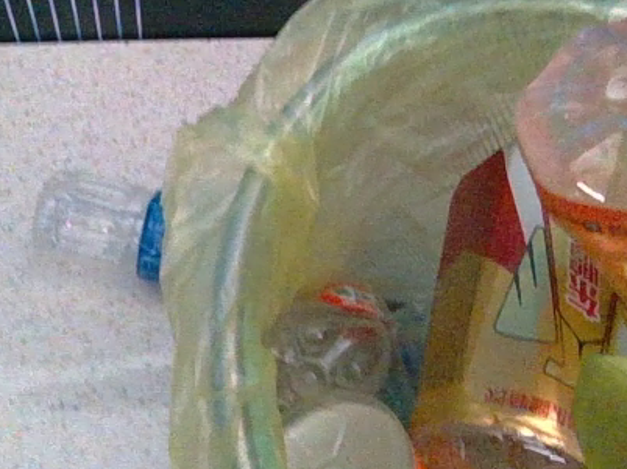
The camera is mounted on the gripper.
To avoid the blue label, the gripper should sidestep right.
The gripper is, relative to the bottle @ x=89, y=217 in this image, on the right.
